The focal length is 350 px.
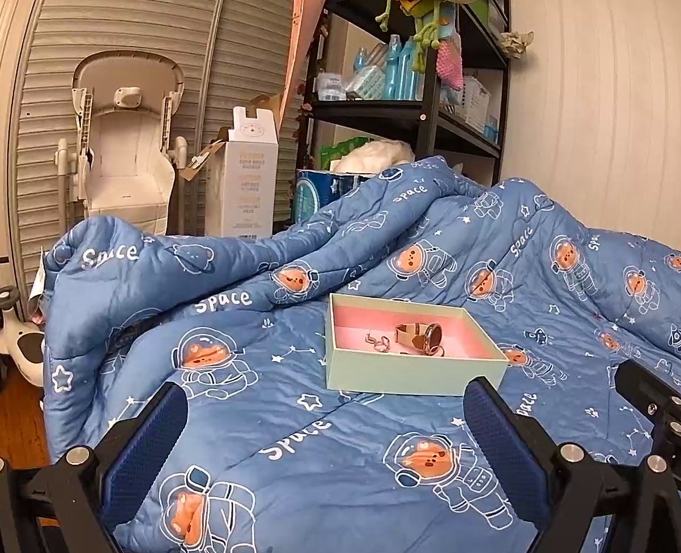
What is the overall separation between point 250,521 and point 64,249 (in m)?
0.382

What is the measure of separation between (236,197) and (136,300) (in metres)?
0.418

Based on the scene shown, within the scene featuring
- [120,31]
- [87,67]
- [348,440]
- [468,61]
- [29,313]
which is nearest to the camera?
[348,440]

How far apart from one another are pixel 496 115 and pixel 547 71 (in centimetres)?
35.5

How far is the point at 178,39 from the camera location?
3.799 ft

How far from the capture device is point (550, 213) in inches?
23.30

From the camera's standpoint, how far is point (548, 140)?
1.260 metres

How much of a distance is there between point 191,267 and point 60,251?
0.187 m

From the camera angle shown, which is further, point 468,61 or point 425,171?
point 468,61

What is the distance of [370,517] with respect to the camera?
7.52 inches

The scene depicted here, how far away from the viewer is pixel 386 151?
950 mm

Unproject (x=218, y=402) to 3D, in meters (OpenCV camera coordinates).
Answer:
(-0.105, 0.110, 0.275)

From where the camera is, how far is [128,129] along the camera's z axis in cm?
111.4

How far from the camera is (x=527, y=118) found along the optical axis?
4.275 ft

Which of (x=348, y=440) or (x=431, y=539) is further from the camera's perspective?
(x=348, y=440)

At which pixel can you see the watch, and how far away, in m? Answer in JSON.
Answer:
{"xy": [422, 337], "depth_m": 0.426}

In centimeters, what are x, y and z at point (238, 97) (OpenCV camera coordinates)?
(-50.5, -90.7, 153.0)

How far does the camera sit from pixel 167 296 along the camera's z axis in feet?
1.174
